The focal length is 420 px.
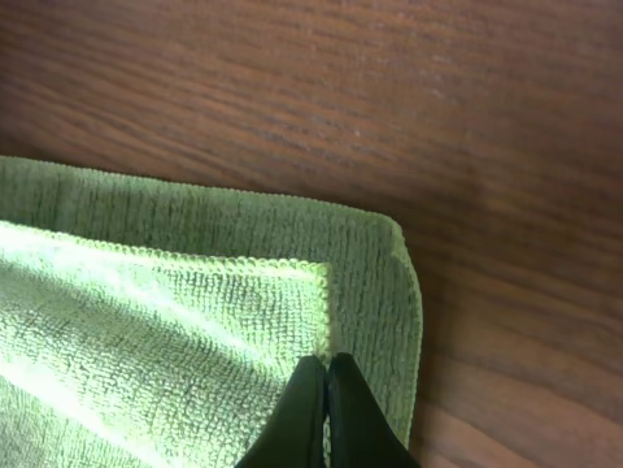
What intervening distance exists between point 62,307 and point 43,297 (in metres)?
0.01

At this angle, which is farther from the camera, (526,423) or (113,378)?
(113,378)

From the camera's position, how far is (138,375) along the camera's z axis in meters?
0.17

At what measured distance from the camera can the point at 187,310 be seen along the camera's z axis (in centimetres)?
16.8

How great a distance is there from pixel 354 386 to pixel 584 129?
125 mm

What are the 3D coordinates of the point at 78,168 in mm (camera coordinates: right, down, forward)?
(-102, -29, 186)

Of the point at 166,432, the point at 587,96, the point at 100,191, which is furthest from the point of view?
the point at 100,191

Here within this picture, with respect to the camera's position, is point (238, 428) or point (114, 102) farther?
point (114, 102)

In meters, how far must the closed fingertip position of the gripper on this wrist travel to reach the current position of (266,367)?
0.07

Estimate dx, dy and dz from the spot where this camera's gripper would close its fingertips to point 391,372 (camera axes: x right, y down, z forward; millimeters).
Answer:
(27, 16, 58)

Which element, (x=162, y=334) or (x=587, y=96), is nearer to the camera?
(x=587, y=96)

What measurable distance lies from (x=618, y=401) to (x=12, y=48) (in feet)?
0.94

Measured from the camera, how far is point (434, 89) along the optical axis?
153 millimetres

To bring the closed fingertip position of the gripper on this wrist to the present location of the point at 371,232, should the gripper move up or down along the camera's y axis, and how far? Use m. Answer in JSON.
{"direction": "up", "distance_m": 0.035}

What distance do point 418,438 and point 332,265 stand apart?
70mm

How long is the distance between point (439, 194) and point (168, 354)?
122mm

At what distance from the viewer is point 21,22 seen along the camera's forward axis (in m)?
0.20

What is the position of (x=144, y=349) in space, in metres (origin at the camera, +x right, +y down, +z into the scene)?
(-0.067, 0.046, 0.170)

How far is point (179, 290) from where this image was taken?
0.551 ft

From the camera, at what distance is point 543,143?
144mm

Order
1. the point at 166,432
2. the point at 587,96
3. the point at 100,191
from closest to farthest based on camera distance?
the point at 587,96 → the point at 166,432 → the point at 100,191

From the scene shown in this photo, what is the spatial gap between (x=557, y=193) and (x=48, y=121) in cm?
21.3

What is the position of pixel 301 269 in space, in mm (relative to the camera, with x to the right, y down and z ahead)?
(-3, 13, 153)

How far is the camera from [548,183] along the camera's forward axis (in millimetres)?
144

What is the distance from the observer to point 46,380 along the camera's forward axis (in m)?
0.18

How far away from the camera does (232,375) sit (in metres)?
0.16

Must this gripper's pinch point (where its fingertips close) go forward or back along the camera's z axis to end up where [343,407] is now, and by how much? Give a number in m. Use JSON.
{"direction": "back", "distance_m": 0.026}
